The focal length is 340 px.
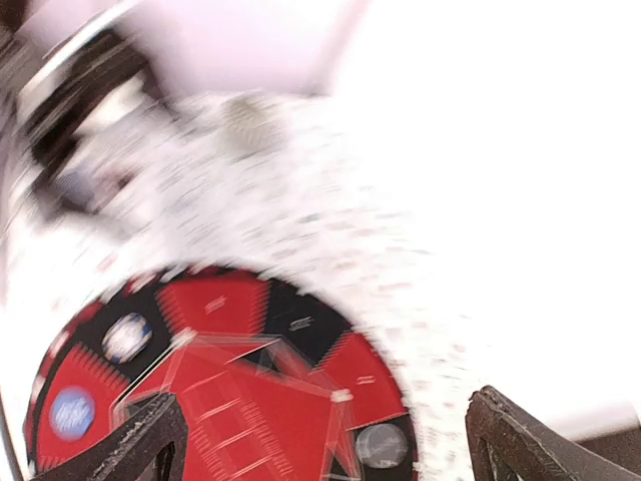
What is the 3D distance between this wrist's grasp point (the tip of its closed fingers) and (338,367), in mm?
357

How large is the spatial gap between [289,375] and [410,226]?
1.280ft

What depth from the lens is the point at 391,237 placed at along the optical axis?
2.050ft

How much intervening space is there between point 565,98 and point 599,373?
1.449ft

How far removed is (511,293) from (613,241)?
0.681ft

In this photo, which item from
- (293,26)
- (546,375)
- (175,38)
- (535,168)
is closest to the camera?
(535,168)

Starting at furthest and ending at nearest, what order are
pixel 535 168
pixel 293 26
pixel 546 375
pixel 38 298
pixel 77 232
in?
1. pixel 293 26
2. pixel 546 375
3. pixel 535 168
4. pixel 77 232
5. pixel 38 298

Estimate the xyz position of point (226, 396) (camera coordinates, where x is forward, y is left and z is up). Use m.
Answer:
(0.354, 0.109, -0.182)

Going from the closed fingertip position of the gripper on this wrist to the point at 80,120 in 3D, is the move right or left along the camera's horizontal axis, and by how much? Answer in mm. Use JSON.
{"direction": "left", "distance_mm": 161}

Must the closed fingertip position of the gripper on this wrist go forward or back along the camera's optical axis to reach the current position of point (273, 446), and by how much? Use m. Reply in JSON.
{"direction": "forward", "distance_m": 0.244}

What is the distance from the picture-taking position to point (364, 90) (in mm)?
713

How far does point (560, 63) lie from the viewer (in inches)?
14.88

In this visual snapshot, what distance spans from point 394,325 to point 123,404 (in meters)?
0.391

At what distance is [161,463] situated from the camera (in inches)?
3.08

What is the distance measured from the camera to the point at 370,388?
1.402 feet

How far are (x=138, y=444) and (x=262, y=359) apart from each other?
347 millimetres

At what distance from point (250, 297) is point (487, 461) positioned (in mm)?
392

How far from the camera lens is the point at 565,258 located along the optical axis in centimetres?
44.3

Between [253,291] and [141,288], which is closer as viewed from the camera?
[141,288]

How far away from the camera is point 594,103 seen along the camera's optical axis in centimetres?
35.5

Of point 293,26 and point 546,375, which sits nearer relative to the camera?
point 546,375

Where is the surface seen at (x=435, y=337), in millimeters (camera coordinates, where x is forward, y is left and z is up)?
(525, -186, -163)

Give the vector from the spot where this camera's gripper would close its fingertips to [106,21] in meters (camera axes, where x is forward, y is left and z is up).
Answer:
(0.029, 0.109, 0.160)

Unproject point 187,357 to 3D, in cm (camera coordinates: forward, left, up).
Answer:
(36.3, 15.7, -13.9)

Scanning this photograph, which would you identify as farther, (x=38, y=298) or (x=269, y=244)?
(x=269, y=244)

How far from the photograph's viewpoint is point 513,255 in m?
0.520

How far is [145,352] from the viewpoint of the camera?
1.130 feet
